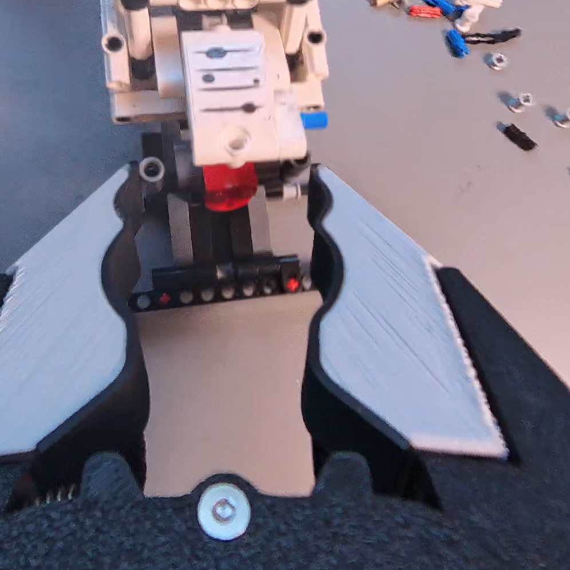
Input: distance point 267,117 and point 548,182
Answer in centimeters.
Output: 17 cm.
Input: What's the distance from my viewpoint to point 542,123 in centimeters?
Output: 24 cm.
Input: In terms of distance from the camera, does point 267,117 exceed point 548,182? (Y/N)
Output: N.
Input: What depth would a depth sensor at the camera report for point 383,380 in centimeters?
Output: 8 cm.
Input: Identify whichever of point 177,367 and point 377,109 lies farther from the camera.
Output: Point 377,109.
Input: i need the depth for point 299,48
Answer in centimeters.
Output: 14 cm.
